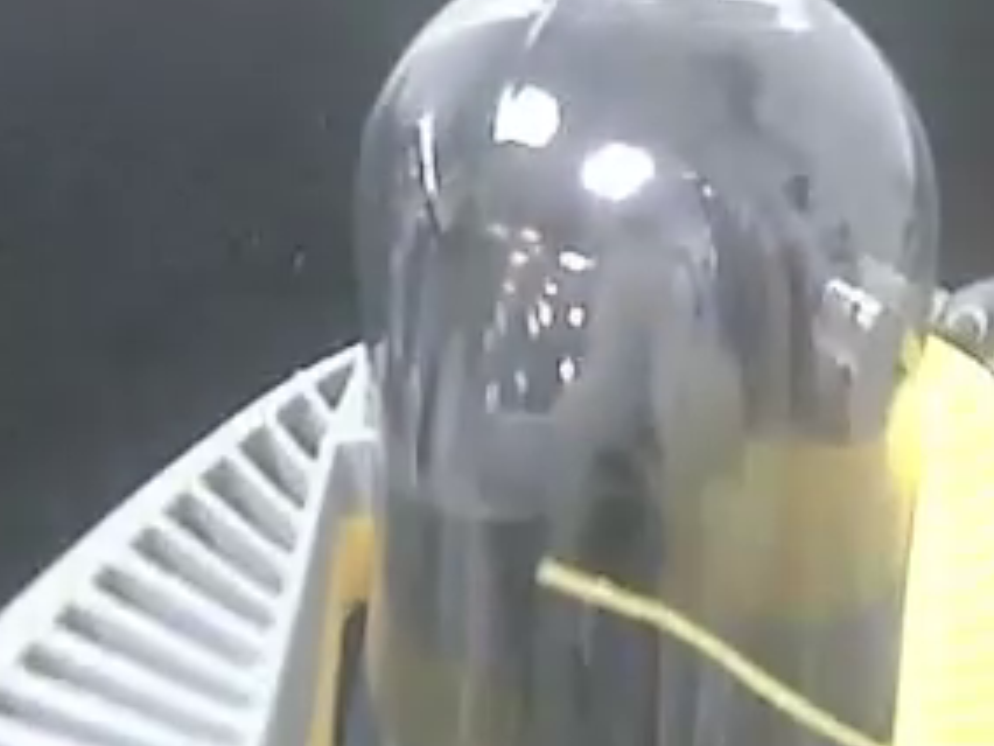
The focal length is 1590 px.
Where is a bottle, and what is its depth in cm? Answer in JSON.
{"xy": [649, 169], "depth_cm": 10.6}
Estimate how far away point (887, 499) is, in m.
0.11
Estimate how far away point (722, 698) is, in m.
0.11
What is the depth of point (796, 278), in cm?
10.8
